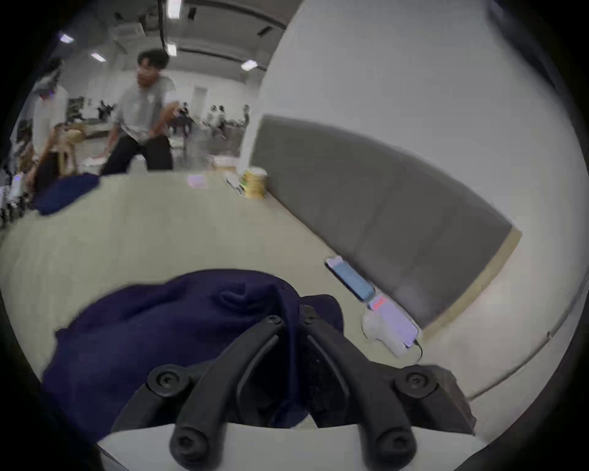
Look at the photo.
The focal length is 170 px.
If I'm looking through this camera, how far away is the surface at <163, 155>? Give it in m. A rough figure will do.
0.83 metres
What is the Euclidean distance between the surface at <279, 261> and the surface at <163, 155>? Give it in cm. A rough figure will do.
106 centimetres
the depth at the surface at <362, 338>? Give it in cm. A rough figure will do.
31 centimetres
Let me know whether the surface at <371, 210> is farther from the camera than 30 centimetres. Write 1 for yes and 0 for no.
1
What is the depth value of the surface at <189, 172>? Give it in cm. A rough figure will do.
73 centimetres
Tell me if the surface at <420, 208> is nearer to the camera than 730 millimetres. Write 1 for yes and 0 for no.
1
